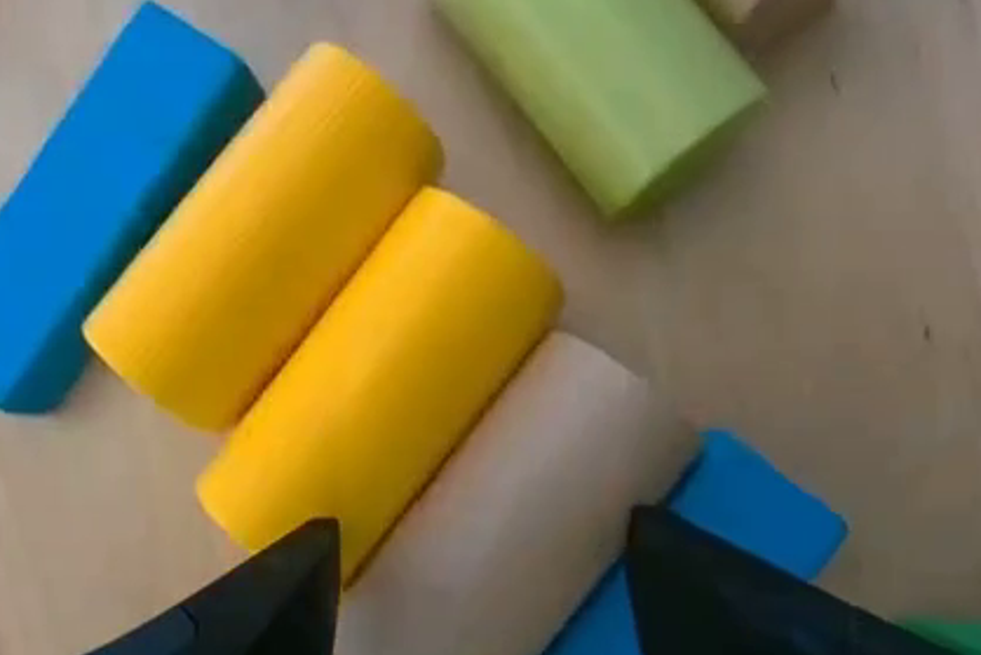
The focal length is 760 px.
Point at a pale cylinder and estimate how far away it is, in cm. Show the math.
Position in the image: (510, 538)
Opposite edges: (433, 483), (580, 600)
Size in the image = sqrt((580 - 433)**2 + (600 - 483)**2) = 188 px
Actual size ~ 2.8 cm
Distance from the camera = focal length * actual size / size in the image = 760 * 2.8 / 188 = 11.3 cm
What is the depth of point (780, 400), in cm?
13.1
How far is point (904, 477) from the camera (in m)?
0.128
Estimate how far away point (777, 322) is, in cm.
13.2
